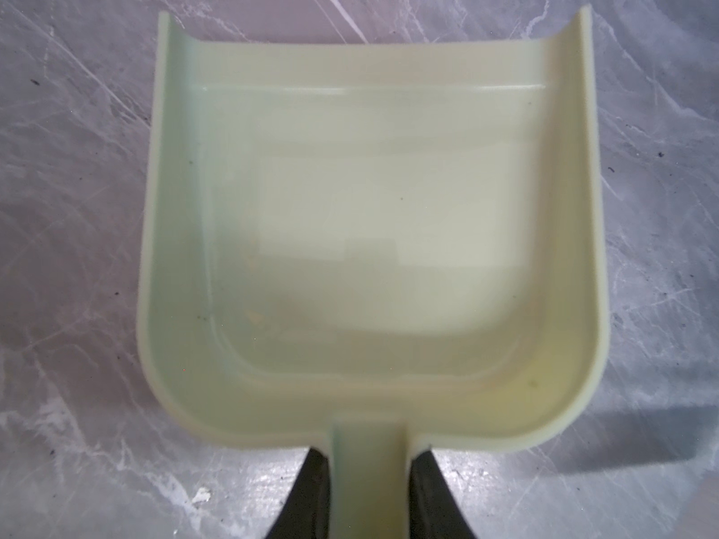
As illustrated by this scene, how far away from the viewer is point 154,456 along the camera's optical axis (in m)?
0.138

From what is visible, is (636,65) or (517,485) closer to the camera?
(517,485)

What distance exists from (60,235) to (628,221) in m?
0.299

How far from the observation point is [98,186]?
0.143 metres

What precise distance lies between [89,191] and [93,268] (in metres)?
0.034

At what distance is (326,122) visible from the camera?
10.8cm

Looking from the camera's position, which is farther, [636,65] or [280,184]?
[636,65]

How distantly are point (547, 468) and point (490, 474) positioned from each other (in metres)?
0.033

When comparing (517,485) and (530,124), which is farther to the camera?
(517,485)

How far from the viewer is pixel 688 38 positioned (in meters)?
0.192

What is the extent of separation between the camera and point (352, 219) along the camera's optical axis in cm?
10.7

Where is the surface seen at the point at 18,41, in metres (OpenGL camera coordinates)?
(-0.156, 0.098, -0.143)

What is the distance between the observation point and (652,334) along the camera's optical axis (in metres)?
0.173

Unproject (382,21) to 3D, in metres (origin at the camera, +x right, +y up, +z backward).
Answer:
(0.013, 0.129, -0.165)

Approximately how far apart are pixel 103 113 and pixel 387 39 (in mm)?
146

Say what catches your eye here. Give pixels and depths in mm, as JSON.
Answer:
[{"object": "pale green dustpan", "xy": [368, 210], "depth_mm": 108}]

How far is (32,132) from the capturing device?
0.141 meters

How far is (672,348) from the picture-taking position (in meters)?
0.174
